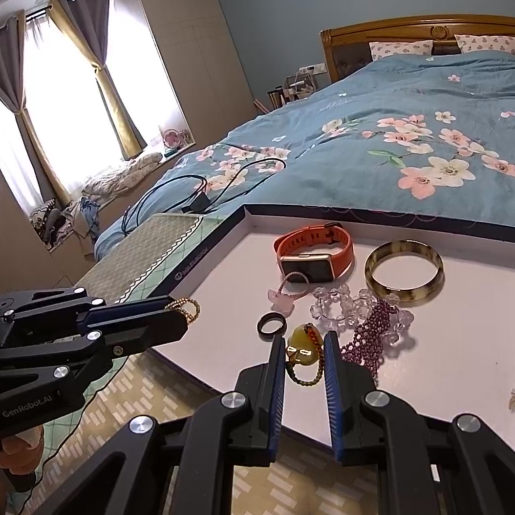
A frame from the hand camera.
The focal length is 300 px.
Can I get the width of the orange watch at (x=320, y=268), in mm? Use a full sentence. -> The real width of the orange watch at (x=320, y=268) is roughly 61 millimeters.
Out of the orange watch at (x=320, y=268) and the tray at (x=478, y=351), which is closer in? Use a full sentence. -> When the orange watch at (x=320, y=268) and the tray at (x=478, y=351) are compared by distance to the camera, the closer is the tray.
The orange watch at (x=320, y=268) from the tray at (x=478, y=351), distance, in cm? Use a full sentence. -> The vector from the orange watch at (x=320, y=268) to the tray at (x=478, y=351) has a length of 13.1 centimeters.
